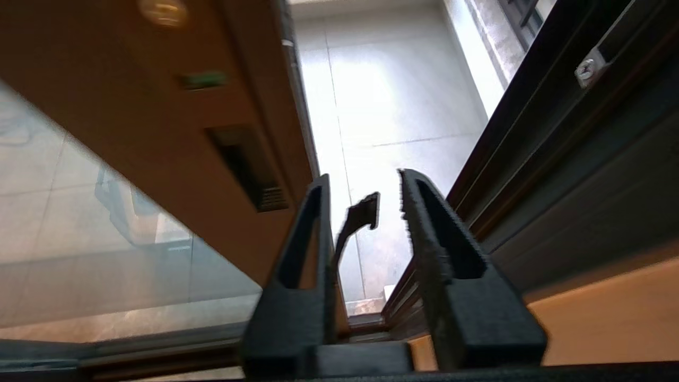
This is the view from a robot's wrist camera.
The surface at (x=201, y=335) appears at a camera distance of 107.9 centimeters.
